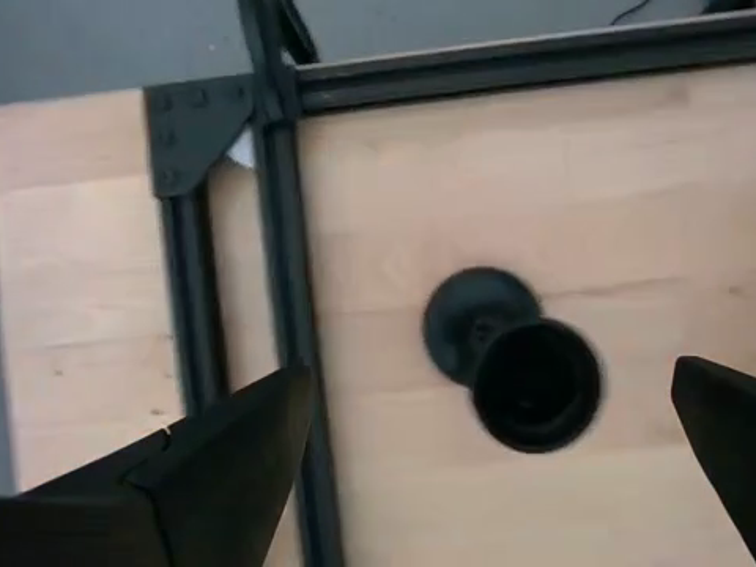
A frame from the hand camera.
**what move, relative to the hand itself, reaches the board near (646, 189)**
right: 10.2 cm, up: 1.1 cm and forward: 18.7 cm

